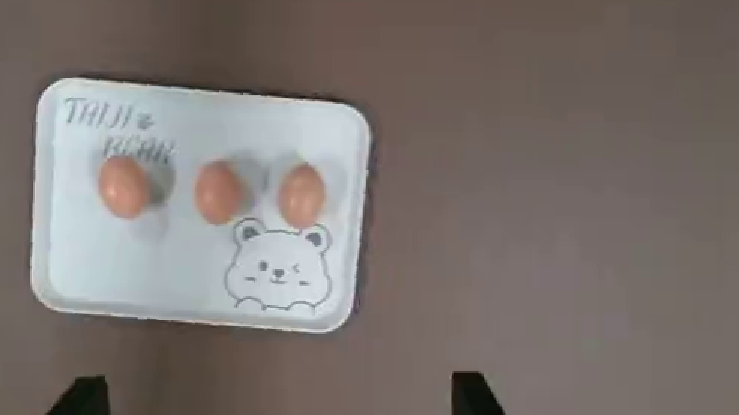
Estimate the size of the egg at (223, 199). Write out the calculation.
Physical span ≈ 5.2 cm
Edges: (202, 170), (235, 216)
Apparent span = sqrt((235 - 202)^2 + (216 - 170)^2) = 57 px
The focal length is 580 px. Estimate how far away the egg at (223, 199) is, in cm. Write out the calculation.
Depth = focal length * physical span / apparent span = 580 * 5.2 / 57 = 52.9 cm
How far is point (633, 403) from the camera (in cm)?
58.7
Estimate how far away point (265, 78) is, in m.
0.550
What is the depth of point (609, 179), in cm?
56.5
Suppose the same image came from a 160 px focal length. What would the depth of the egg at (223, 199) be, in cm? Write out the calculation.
Depth = focal length * physical span / apparent span = 160 * 5.2 / 57 = 14.6 cm
